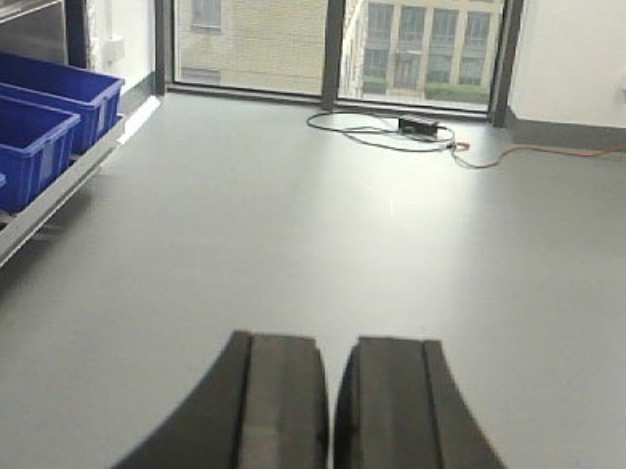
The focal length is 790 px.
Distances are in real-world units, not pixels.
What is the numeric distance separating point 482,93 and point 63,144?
2163mm

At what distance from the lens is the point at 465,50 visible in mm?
3518

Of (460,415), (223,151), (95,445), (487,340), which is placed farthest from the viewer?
(223,151)

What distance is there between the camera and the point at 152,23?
3.50m

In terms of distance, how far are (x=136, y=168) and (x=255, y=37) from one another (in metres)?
1.13

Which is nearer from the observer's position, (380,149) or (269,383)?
(269,383)

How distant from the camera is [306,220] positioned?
7.952 ft

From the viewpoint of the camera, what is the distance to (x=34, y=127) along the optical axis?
2.03m

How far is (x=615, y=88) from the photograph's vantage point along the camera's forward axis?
10.606 ft

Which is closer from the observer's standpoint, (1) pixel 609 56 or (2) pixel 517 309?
(2) pixel 517 309

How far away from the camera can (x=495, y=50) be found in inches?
137.61

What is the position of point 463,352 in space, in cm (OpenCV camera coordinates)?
(34.5, 27.0, 180.1)

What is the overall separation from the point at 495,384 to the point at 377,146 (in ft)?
5.28

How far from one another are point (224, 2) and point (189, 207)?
144.9 cm

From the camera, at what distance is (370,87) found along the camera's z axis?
3.62 meters

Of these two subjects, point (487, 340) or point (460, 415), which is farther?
point (487, 340)

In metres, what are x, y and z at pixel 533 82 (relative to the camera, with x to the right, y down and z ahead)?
(0.920, -0.634, 3.255)

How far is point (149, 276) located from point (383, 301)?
60.5cm

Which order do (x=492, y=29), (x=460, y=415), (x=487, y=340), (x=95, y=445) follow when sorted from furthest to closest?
(x=492, y=29), (x=487, y=340), (x=95, y=445), (x=460, y=415)

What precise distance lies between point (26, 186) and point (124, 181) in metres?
0.83

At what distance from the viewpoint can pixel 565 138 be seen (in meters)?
3.31

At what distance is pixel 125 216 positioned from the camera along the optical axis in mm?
2360

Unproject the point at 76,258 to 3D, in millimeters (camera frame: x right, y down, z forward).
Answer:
(-630, 63, 2099)
